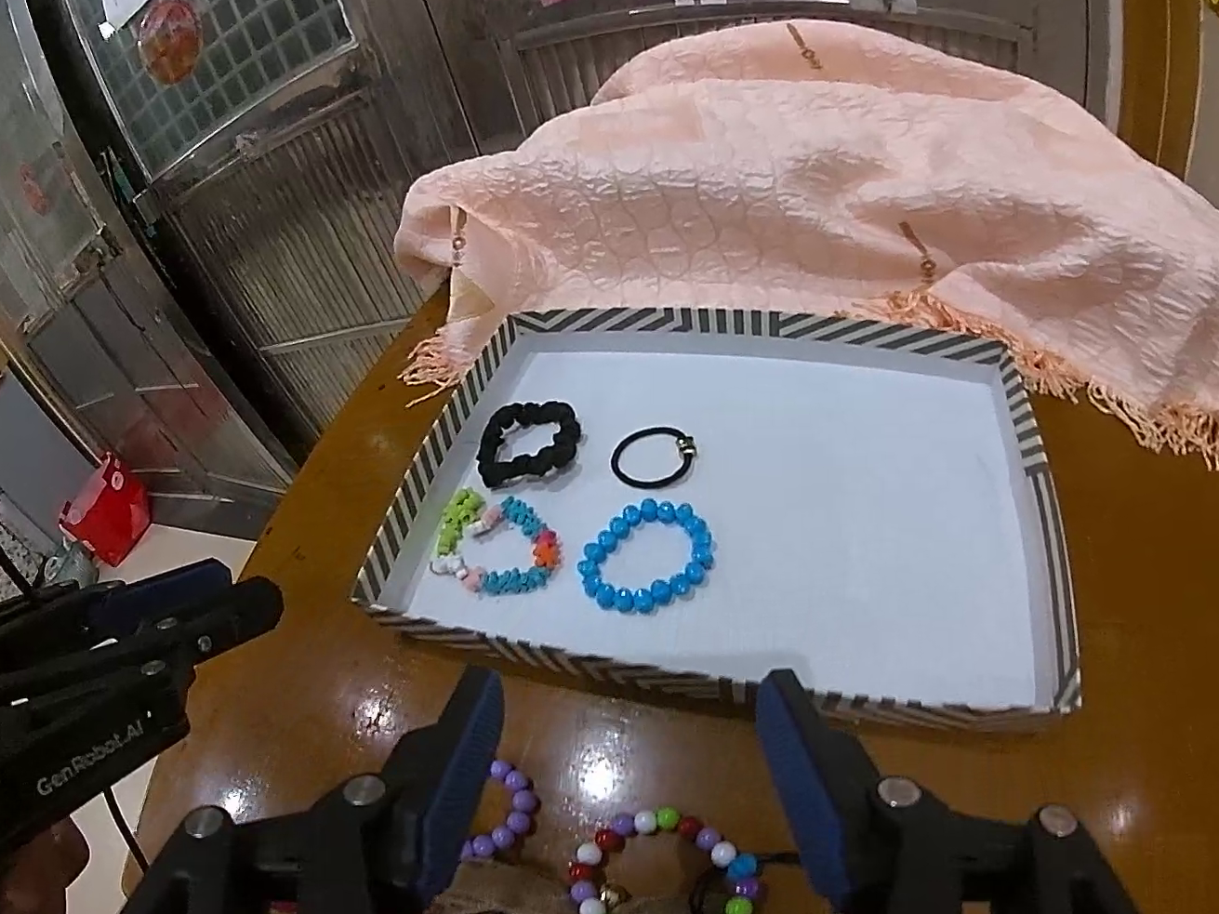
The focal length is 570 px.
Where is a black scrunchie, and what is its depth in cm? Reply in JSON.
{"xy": [559, 453], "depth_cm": 30.9}
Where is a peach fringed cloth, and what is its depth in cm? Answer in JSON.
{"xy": [797, 167], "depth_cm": 32.0}
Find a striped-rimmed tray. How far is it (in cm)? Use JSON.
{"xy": [869, 482], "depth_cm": 27.6}
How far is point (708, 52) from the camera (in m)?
0.420
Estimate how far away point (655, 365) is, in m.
0.356
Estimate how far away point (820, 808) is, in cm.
7.6
